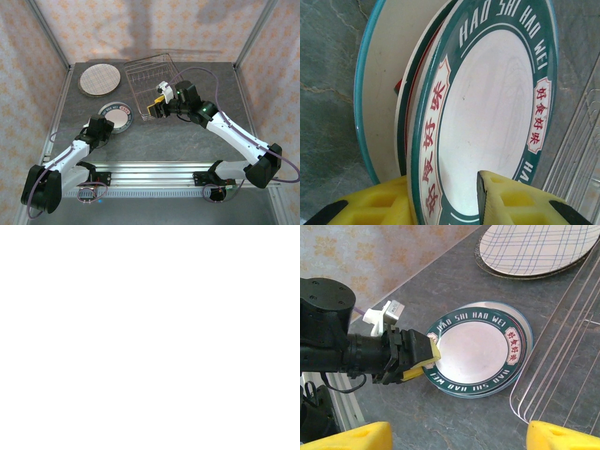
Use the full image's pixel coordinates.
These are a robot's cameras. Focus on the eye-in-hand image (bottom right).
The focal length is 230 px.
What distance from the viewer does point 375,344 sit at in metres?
0.325

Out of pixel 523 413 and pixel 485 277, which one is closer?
pixel 523 413

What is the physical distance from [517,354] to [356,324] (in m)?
0.444

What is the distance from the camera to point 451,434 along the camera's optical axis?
366 millimetres

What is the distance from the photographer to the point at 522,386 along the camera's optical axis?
367 millimetres

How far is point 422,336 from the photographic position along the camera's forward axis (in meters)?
0.355

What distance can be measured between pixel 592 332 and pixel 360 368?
369mm

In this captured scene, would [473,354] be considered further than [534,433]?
Yes

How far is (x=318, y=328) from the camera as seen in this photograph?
26.1cm

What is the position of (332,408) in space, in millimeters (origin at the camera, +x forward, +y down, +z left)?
(479, 146, 241)

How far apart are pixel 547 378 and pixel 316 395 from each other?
46.5 cm

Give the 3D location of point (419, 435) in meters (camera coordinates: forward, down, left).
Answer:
(0.385, 0.165, 0.051)

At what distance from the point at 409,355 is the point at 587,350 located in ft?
0.921

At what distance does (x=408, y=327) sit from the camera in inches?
21.31

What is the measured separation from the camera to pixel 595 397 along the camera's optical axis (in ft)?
1.050

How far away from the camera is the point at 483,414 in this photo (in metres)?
0.364

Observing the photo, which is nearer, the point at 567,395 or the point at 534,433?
the point at 534,433
